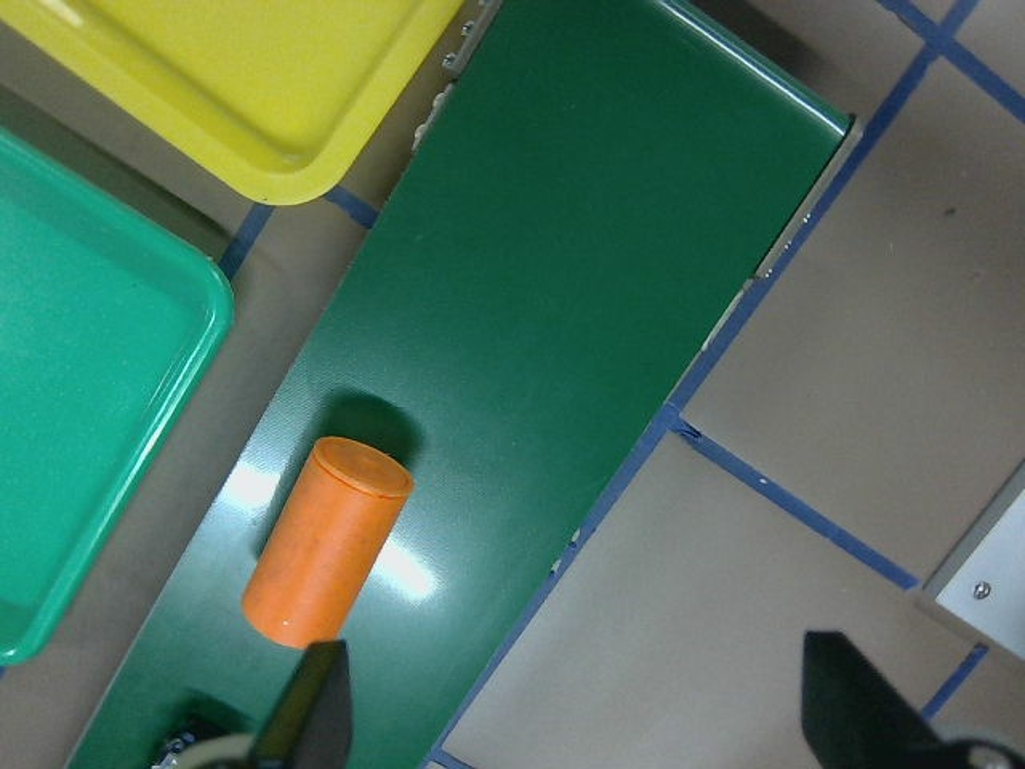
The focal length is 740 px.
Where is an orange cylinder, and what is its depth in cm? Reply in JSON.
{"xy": [349, 492], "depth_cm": 30.5}
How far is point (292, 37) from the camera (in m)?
0.36
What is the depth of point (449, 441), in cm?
33.3
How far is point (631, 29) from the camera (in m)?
0.30
